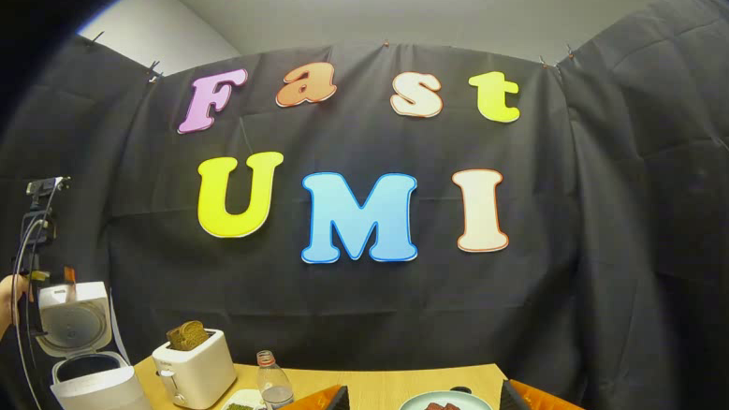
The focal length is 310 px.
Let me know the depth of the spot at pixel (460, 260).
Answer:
86.7 centimeters.
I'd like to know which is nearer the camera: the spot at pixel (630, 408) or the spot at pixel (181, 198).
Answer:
The spot at pixel (630, 408).
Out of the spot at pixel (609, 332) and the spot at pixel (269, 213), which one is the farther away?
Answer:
The spot at pixel (269, 213).
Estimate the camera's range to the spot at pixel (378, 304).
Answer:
86.9 centimeters.
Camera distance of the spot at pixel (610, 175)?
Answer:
69.9 centimeters.
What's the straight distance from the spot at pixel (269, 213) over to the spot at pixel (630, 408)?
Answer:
127.5 centimeters.
